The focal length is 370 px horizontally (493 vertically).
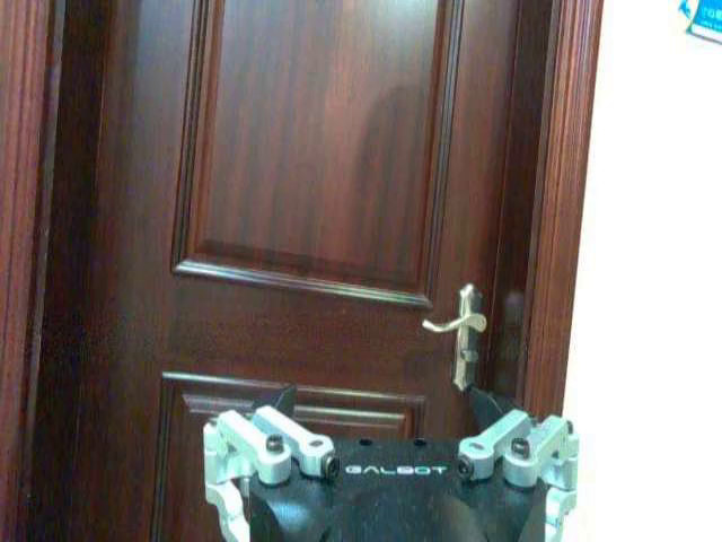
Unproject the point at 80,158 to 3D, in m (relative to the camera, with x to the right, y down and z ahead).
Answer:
(-0.382, -0.110, 0.487)

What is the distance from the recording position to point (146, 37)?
53.0 centimetres

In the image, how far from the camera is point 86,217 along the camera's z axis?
1.661 feet

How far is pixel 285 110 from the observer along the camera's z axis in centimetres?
57.6

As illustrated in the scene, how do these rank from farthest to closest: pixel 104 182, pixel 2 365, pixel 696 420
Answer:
pixel 696 420 > pixel 104 182 > pixel 2 365

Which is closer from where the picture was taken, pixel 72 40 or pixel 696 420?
pixel 72 40

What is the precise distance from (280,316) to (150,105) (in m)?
0.297

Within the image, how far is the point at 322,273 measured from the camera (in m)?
0.589

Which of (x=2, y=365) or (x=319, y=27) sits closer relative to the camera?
(x=2, y=365)

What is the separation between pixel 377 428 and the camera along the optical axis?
0.607m

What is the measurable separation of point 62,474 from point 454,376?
1.905ft

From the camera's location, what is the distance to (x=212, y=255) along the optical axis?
558mm

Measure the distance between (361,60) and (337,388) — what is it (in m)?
0.398

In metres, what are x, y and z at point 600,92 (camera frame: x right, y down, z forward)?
(0.361, -0.207, 0.576)

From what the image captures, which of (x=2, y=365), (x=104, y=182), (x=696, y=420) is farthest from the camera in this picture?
(x=696, y=420)

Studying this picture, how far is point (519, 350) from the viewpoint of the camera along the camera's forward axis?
0.554 meters

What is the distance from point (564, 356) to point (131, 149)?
661 mm

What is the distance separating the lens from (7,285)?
0.426m

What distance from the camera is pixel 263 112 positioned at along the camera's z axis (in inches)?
22.42

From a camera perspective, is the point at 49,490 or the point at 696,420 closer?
the point at 49,490

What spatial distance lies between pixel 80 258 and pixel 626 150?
81.5cm

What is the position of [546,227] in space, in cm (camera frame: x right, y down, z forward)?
(26.0, -4.7, 54.1)

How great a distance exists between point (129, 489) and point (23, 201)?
1.068ft
